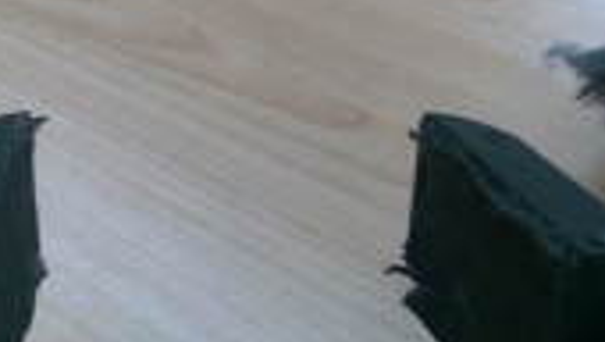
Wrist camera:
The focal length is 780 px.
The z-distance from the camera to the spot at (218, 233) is 18.2 centimetres.
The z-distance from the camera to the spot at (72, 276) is 17.3 centimetres.
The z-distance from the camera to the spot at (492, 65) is 21.5 centimetres.
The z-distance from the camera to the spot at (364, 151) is 19.8 centimetres.
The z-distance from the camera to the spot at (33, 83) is 19.8 centimetres.
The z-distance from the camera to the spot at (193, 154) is 19.2 centimetres.
